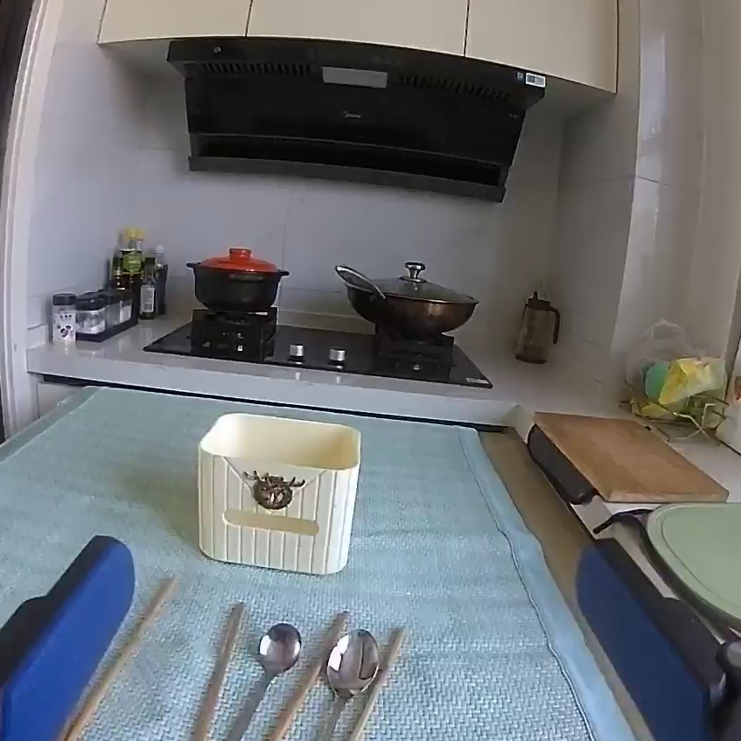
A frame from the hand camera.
width across the red-lidded pot at 237,282 - 0.7 ft.
depth at the red-lidded pot at 237,282 - 4.0 ft.
proximity winner the wooden cutting board at 621,455 vs the stove at 247,337 - The wooden cutting board.
